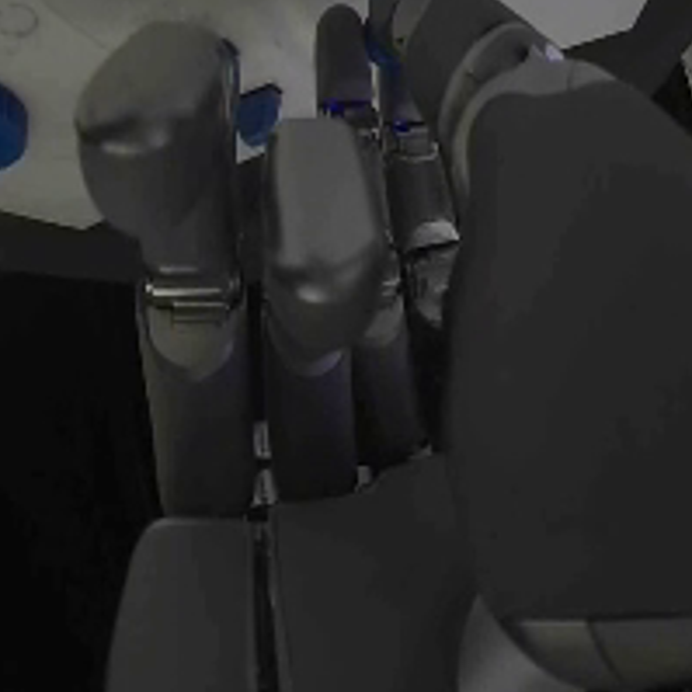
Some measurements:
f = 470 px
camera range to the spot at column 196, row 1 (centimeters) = 13.3
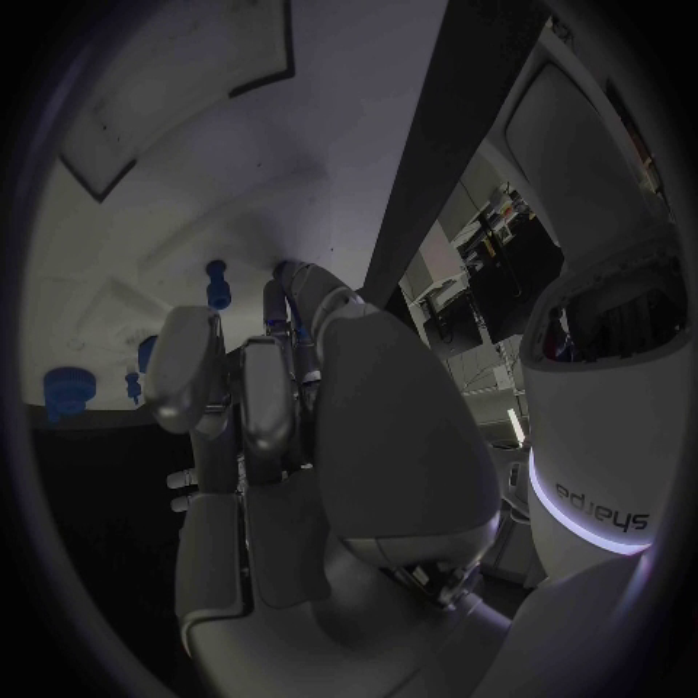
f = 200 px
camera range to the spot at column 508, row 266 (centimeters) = 67.3
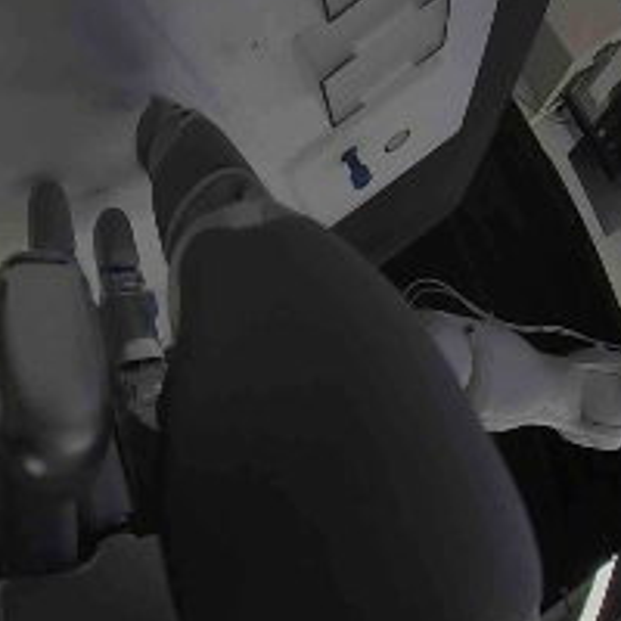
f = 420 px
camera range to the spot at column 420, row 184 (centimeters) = 47.2
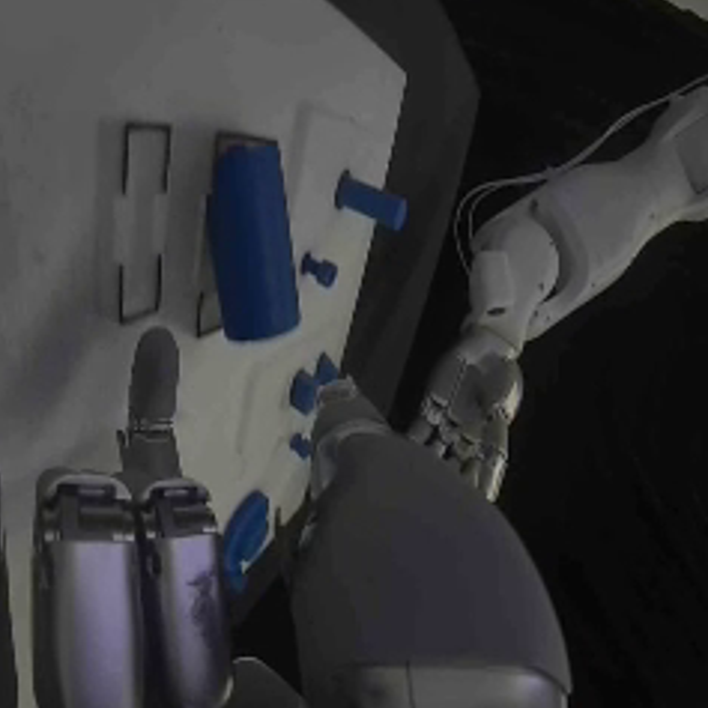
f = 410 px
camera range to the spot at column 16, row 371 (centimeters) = 9.9
